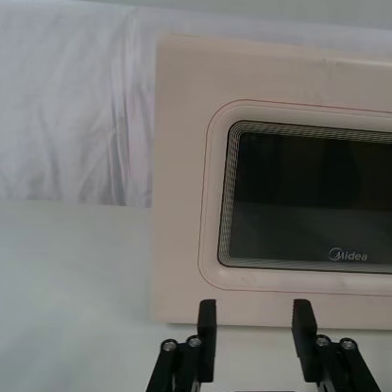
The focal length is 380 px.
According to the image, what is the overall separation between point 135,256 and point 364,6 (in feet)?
2.371

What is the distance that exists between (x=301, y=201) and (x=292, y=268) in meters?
0.064

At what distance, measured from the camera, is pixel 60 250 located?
1.627 ft

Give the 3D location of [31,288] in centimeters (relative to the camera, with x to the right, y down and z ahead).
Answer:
(-17.5, 9.9, 42.1)

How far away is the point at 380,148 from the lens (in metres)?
0.276

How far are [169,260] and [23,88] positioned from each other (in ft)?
1.546

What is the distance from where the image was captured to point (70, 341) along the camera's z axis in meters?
0.350

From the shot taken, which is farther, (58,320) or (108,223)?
(108,223)

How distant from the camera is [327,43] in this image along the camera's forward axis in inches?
22.61

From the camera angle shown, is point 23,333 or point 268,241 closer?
point 268,241

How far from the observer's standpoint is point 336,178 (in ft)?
0.945

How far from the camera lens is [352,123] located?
0.265 m

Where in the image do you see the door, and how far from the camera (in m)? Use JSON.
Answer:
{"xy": [344, 176], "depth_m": 0.288}

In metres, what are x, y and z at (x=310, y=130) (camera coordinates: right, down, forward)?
(0.085, -0.048, 0.270)

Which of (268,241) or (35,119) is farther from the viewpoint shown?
(35,119)

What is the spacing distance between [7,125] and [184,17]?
1.140 feet

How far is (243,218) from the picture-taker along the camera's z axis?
304 mm

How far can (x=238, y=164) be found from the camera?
0.284 metres
